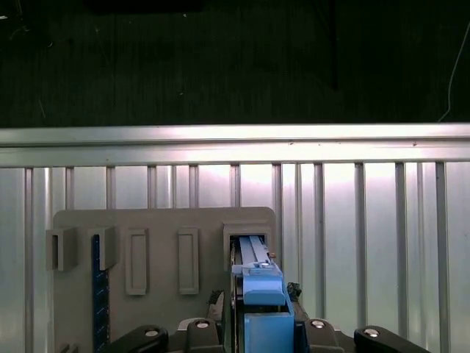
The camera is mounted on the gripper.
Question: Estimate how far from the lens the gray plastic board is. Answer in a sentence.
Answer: In camera coordinates, the gray plastic board has a depth of 10 inches.

